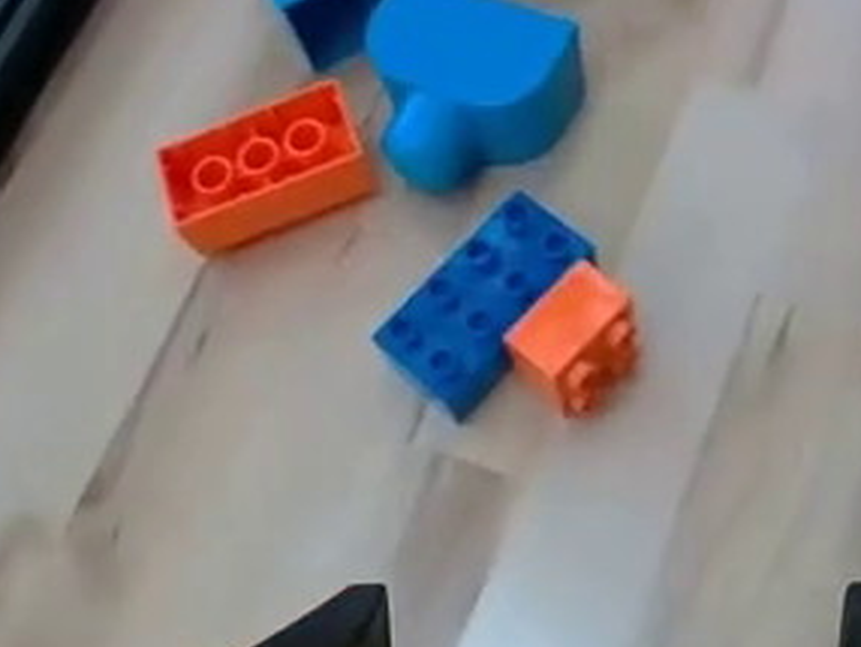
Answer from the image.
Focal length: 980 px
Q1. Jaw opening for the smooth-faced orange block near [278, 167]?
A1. 3.9 centimetres.

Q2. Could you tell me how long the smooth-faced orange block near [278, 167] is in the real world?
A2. 6.4 centimetres.

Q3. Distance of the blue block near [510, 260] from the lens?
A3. 28.7 centimetres.

